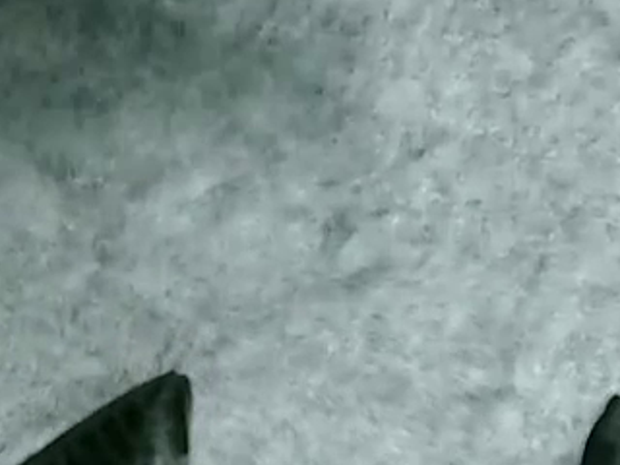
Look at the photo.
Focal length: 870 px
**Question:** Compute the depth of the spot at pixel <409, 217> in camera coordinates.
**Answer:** 18.4cm

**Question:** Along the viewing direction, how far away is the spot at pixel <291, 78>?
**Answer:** 17.7cm

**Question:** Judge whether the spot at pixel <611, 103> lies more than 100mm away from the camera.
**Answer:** yes

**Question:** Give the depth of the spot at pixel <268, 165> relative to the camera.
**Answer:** 17.9cm

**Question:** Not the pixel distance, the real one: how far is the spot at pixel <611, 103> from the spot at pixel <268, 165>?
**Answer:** 7.1cm

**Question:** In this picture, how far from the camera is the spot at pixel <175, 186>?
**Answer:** 17.8cm

